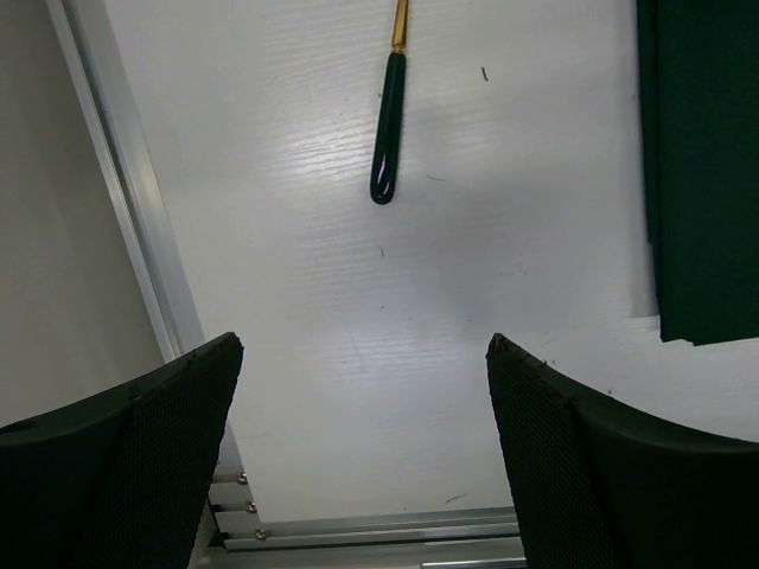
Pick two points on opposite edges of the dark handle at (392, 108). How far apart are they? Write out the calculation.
Physical size ≈ 8.3 cm
Endpoints: (380, 204), (399, 54)
Size in pixels = √((399 - 380)² + (204 - 54)²) = 151 px
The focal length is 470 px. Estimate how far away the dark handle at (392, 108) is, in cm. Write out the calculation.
Depth = focal length × physical size / size in pixels = 470 × 8.3 / 151 = 25.8 cm
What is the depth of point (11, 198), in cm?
30.2
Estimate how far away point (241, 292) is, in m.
0.314
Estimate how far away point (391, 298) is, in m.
0.304
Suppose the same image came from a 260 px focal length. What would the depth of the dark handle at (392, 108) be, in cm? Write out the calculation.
Depth = focal length × physical size / size in pixels = 260 × 8.3 / 151 = 14.3 cm
